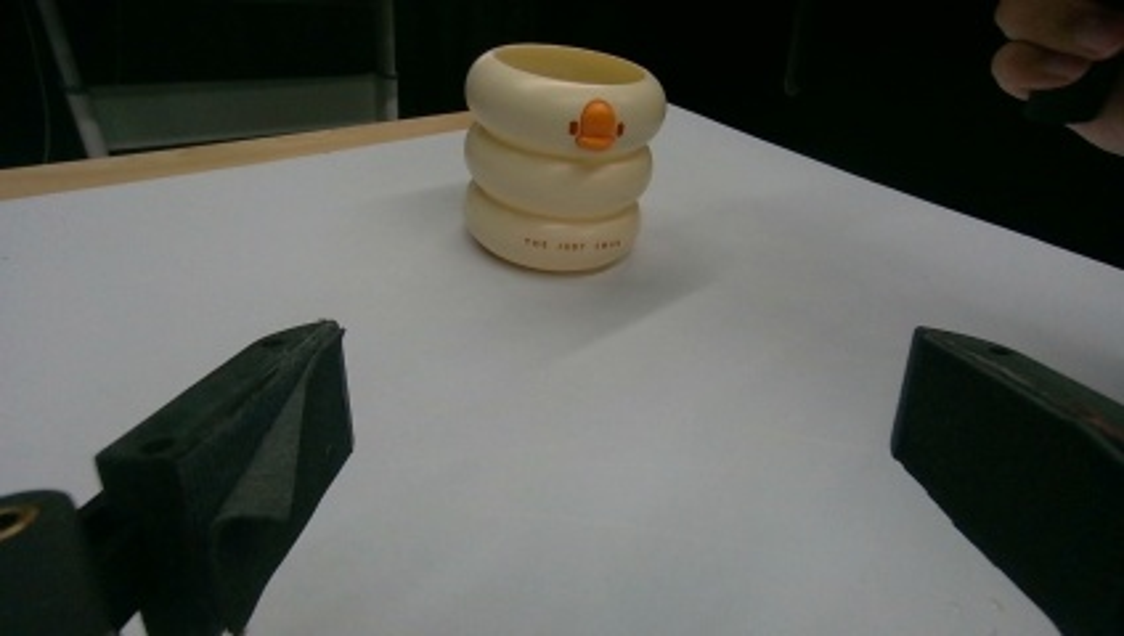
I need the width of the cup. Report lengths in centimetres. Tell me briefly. About 9.7 cm.
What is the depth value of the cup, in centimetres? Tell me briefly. Roughly 25.5 cm.
